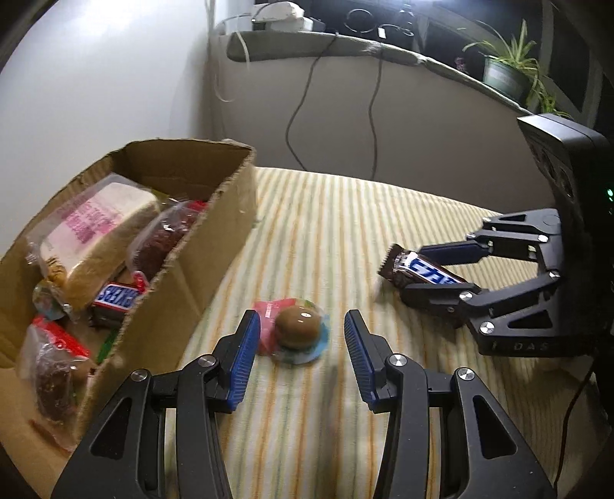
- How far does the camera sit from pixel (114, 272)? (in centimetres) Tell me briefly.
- About 12.7 centimetres from the camera.
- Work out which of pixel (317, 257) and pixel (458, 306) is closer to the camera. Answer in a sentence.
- The closer one is pixel (458, 306).
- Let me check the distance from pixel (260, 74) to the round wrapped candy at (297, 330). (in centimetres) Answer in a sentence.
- It comes to 51.7 centimetres.
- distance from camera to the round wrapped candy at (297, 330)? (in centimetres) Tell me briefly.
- 11.9 centimetres, roughly.
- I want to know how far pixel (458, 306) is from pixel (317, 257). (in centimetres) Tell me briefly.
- Somewhere around 10.4 centimetres.
